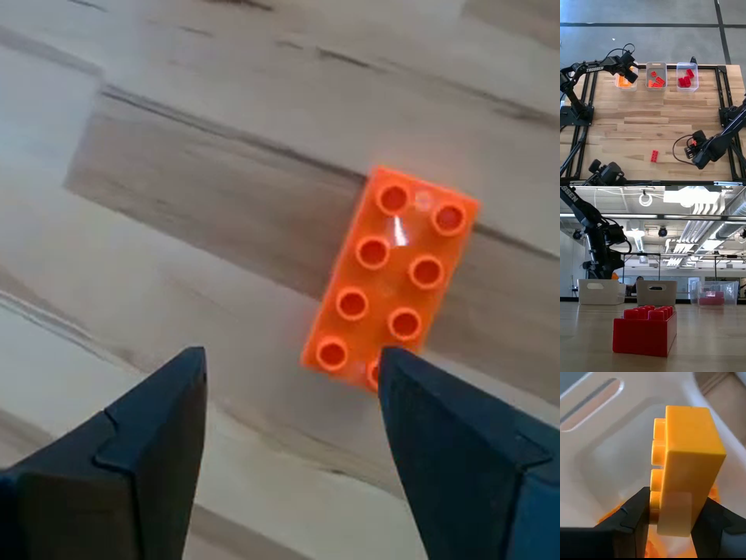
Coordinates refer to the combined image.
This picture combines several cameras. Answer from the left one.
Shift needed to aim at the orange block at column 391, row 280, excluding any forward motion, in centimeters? Right: 3.0 centimeters, then up: 0.5 centimeters
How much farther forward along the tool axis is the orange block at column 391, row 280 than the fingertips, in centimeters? 4.0 centimeters
